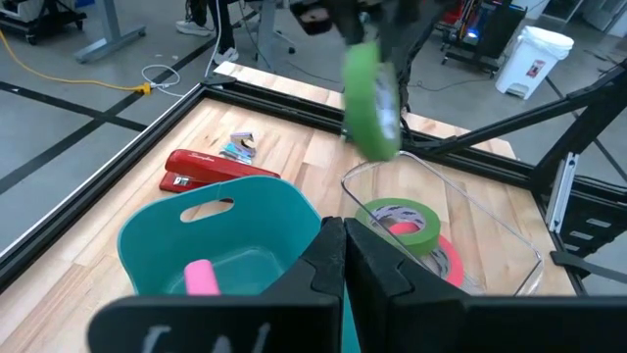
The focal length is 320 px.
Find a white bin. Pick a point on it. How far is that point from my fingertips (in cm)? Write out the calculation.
Where the fingertips would meet: pixel (345, 235), depth: about 11.0 cm
White bin: pixel (534, 59), depth: about 310.5 cm
Forward = object depth - fingertip depth = 310.5 - 11.0 = 299.5 cm
Right of the fingertips: about 214.8 cm
Down from the fingertips: about -120.6 cm
Total distance = sqrt(forward^2 + right^2 + down^2) = sqrt(299.5^2 + 214.8^2 + (-120.6)^2) = 387.8 cm
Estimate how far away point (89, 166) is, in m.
1.571
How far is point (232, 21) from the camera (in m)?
2.826
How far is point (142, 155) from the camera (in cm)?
52.1
